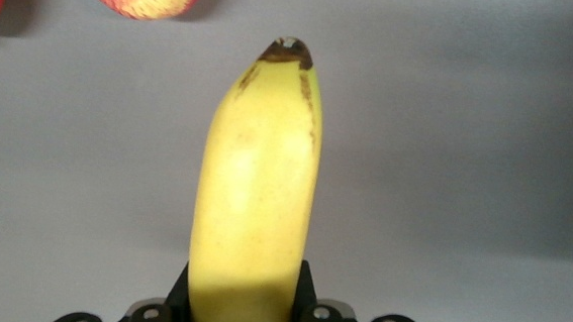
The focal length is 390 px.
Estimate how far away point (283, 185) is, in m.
0.111
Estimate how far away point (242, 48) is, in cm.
29.0
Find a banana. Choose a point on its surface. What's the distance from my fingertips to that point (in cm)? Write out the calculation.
Where the fingertips would meet: pixel (246, 295), depth ≈ 16.4 cm
Banana: pixel (258, 181), depth ≈ 11.0 cm
Ahead = object depth - fingertip depth = 11.0 - 16.4 = -5.4 cm
Right of the fingertips ≈ 0.7 cm
Down from the fingertips ≈ -5.3 cm
Distance = √(ahead² + right² + down²) = √((-5.4)² + 0.7² + (-5.3)²) = 7.6 cm
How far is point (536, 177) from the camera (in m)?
0.303
